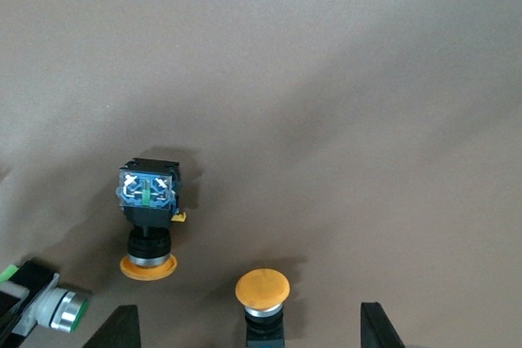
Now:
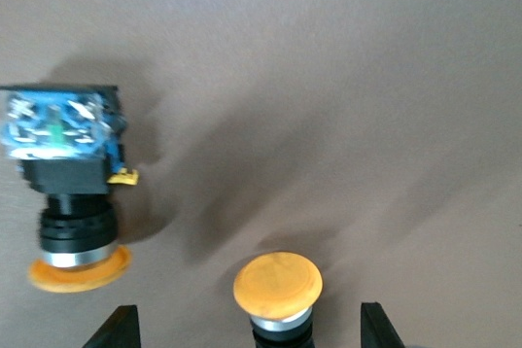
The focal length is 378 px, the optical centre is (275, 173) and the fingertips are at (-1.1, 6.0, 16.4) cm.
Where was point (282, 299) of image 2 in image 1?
[263, 298]
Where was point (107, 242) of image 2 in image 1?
[165, 254]
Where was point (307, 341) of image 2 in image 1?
[278, 325]
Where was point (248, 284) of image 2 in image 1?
[244, 286]
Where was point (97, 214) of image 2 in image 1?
[162, 237]
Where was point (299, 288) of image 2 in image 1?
[274, 293]
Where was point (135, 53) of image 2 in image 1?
[191, 145]
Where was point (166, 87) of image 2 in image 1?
[207, 165]
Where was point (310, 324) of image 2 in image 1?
[281, 314]
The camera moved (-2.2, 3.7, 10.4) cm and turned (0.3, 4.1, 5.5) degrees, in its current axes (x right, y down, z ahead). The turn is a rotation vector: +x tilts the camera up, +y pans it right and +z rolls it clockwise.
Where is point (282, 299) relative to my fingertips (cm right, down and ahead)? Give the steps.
In image 1: (263, 298)
Lens distortion: small
Corrected for the turn = (263, 298) rotated by (-0.3, -4.1, -5.5) degrees = (248, 303)
Parallax in x = 248 − 282 = -34 px
Pixels from centre = 248 − 275 = -27 px
Depth = (focal length × move right − pixels from centre × move ahead) ÷ parallax = (378 × (-2.2) − (-27) × 10.4) ÷ (-34) = (-831.6 − (-280.8)) ÷ (-34) = -550.8 ÷ (-34) = 16.2 cm
Right of the camera = (x − centre x) × depth ÷ focal length = (282 − 275) × 16.2 ÷ 378 = 0.3 cm
Down from the camera = (y − centre y) × depth ÷ focal length = (299 − 173) × 16.2 ÷ 378 = 5.4 cm
Offset = (right, down, depth) − fingertips = (0.3, 5.4, 16.2) − (-1.1, 6.0, 16.4) = (1.4, -0.6, -0.2) cm
Between the fingers? yes
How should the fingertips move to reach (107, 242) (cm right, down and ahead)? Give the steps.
In image 1: (165, 254)
Lens distortion: small
Corrected for the turn = (165, 254) rotated by (-0.3, -4.1, -5.5) degrees = (144, 270)
Parallax in x = 144 − 107 = 37 px
Pixels from centre = 144 − 275 = -131 px
Depth = (focal length × move right − pixels from centre × move ahead) ÷ parallax = (378 × (-2.2) − (-131) × 10.4) ÷ 37 = (-831.6 − (-1362.4)) ÷ 37 = 530.8 ÷ 37 = 14.3 cm
Right of the camera = (x − centre x) × depth ÷ focal length = (107 − 275) × 14.3 ÷ 378 = -6.4 cm
Down from the camera = (y − centre y) × depth ÷ focal length = (242 − 173) × 14.3 ÷ 378 = 2.6 cm
Offset = (right, down, depth) − fingertips = (-6.4, 2.6, 14.3) − (-1.1, 6.0, 16.4) = (-5.3, -3.4, -2.1) cm
Between the fingers? no
